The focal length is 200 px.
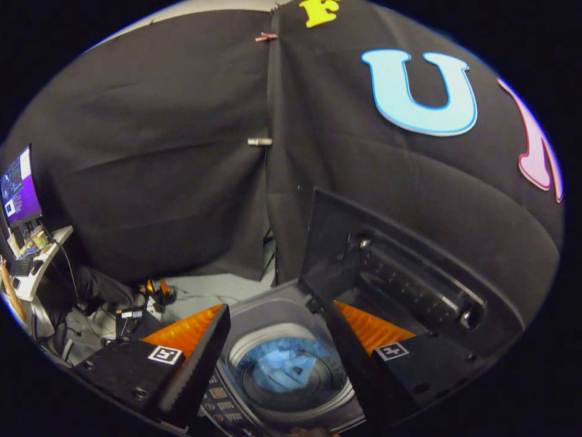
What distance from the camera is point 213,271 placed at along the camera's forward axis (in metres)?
1.242

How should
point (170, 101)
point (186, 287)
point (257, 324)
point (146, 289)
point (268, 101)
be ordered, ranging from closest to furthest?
point (257, 324)
point (170, 101)
point (268, 101)
point (146, 289)
point (186, 287)

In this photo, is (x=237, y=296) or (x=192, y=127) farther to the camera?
(x=237, y=296)

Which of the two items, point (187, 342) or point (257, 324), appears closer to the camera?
point (187, 342)

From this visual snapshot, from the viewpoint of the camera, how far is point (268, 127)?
2.542 ft

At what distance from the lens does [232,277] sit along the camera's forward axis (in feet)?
4.121

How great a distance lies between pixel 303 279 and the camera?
0.344m

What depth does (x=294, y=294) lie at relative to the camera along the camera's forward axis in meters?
0.343

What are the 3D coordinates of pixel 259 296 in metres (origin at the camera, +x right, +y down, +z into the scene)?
(-0.057, 0.162, 0.332)

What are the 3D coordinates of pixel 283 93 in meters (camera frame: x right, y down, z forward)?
(-0.022, -0.607, 0.679)

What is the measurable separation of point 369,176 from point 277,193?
445 millimetres

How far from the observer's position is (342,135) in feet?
1.862

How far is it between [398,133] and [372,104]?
0.408 feet

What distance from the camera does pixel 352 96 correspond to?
47.0cm

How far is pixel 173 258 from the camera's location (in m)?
0.914

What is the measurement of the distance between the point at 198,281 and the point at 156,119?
1158 mm

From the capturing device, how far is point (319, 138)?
2.147 feet

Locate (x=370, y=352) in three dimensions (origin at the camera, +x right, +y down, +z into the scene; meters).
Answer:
(0.042, 0.077, 0.073)

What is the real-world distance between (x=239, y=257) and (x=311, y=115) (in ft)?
3.242

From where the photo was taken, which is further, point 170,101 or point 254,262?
point 254,262

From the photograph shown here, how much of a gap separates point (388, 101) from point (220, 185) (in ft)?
2.420

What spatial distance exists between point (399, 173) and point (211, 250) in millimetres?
1007

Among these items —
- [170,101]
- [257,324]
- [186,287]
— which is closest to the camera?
[257,324]
